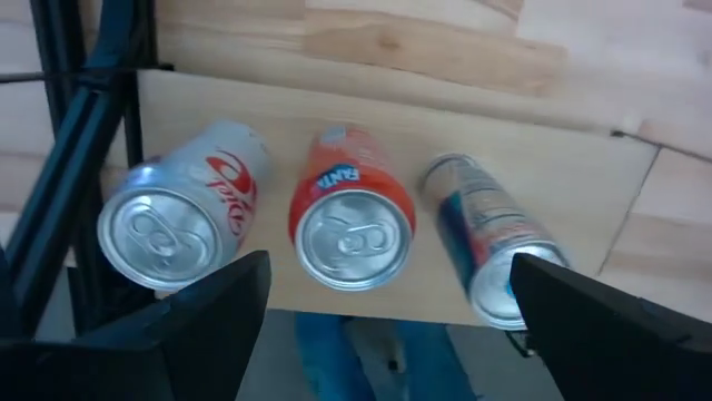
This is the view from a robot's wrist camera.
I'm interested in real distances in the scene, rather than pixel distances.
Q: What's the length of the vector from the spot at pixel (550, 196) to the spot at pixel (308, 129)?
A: The Euclidean distance from the spot at pixel (550, 196) to the spot at pixel (308, 129) measures 8.1 inches.
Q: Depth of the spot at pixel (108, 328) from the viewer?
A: The camera's distance to the spot at pixel (108, 328) comes out to 2.4 inches.
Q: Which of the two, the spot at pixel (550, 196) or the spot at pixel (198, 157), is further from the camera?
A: In this photo, of the spot at pixel (550, 196) and the spot at pixel (198, 157), the more distant one is the spot at pixel (550, 196).
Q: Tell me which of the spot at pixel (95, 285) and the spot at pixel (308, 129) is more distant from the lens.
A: Given the spot at pixel (95, 285) and the spot at pixel (308, 129), the farther one from the lens is the spot at pixel (95, 285).
